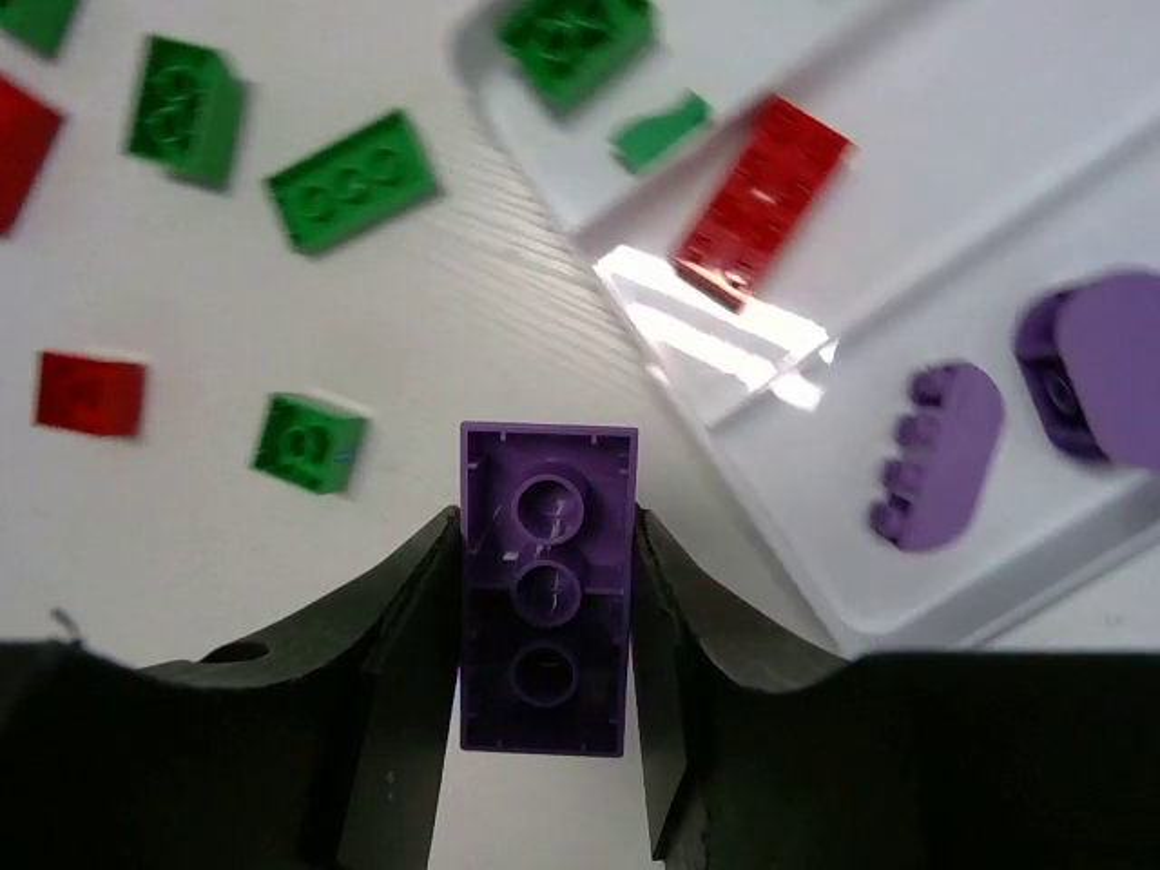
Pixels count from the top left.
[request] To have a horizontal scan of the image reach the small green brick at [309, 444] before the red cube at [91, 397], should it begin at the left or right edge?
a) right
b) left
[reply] a
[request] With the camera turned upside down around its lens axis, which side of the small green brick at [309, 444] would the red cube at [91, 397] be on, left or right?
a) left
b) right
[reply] b
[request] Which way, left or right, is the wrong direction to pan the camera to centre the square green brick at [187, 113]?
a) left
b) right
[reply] b
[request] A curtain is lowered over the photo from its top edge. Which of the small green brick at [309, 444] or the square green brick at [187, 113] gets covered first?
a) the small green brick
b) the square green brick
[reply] b
